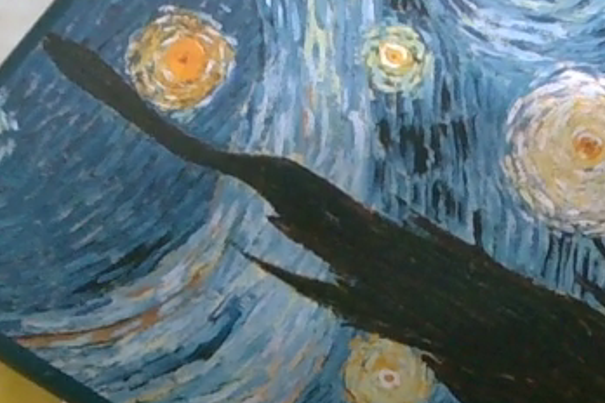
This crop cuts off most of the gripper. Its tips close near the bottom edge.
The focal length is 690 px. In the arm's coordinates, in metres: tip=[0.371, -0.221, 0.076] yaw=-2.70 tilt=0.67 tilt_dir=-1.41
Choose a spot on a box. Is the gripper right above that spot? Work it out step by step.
Box: at (511, 68)
Spot straight below the gripper: (401, 392)
Error right in the image ≈ 0.012 m
Error up in the image ≈ 0.043 m
Image right, in the arm's axes = (cos(yaw), sin(yaw)) = (cos(-2.70), sin(-2.70)) = (-0.904, -0.427)
Image up, in the arm's axes = (-sin(yaw), cos(yaw)) = (0.427, -0.904)
Move = error right × image right + error up × image up = 0.012 × (-0.904, -0.427) + 0.043 × (0.427, -0.904) = (0.008, -0.044) m
New position = tip + move = (0.371, -0.221) + (0.008, -0.044) = (0.379, -0.265) m
Length of the move = √(0.008² + (-0.044)²) = 0.045 m
Lined up (within 0.02 m)? 0.045 ≥ 0.02, so no
